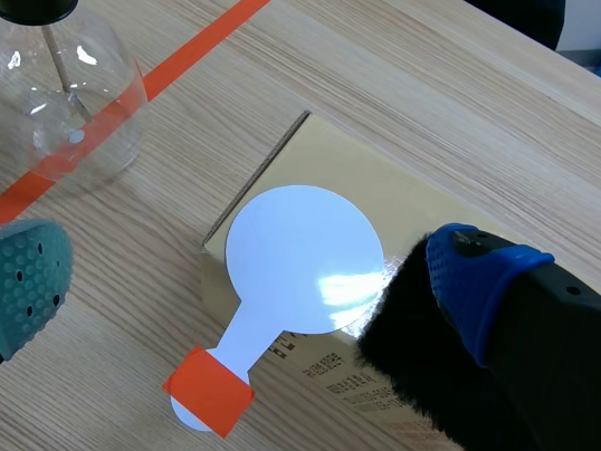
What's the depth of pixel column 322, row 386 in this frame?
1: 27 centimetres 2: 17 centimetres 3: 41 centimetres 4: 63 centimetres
1
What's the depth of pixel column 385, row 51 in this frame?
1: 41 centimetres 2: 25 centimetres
1
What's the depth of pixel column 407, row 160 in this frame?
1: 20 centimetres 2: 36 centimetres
2
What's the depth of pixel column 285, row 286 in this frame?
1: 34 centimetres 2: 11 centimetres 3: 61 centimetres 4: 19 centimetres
4
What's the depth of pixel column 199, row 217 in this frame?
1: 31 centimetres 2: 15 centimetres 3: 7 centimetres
1
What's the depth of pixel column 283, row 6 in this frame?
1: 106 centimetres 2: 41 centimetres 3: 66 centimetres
2
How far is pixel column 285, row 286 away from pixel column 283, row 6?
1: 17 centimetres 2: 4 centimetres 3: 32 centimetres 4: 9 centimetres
3
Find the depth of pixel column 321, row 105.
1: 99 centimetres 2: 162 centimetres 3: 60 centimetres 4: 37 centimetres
4
